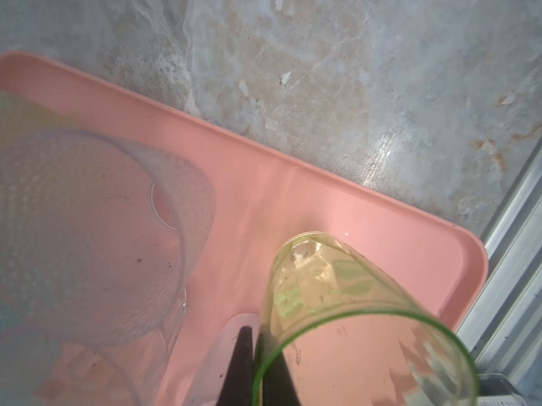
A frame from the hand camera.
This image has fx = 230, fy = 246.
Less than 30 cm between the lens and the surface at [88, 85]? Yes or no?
Yes.
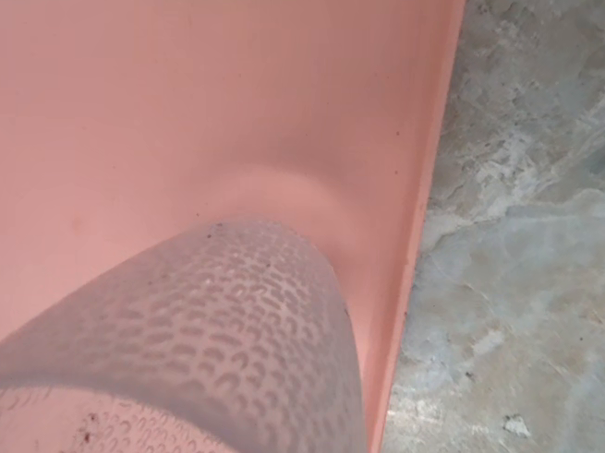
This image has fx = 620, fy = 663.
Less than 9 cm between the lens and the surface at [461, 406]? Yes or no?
No.
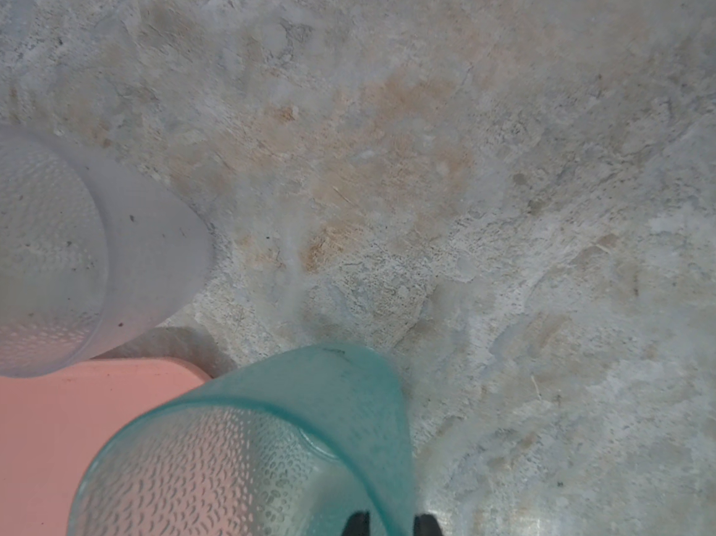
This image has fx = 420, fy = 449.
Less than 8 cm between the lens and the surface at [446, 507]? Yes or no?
No.
